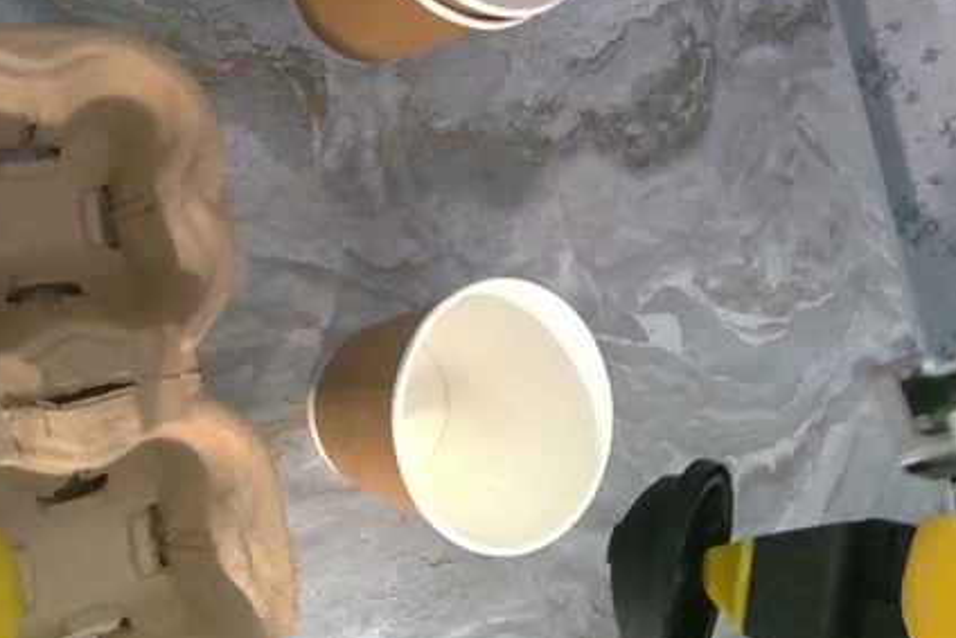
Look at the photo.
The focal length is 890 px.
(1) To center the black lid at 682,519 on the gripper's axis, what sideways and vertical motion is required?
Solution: right 8.4 centimetres; down 15.9 centimetres
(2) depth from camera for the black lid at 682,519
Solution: 32.2 centimetres
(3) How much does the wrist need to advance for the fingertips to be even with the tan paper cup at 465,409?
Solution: 23.0 centimetres
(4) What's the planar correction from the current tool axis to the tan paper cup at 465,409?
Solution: right 0.5 centimetres; down 14.8 centimetres
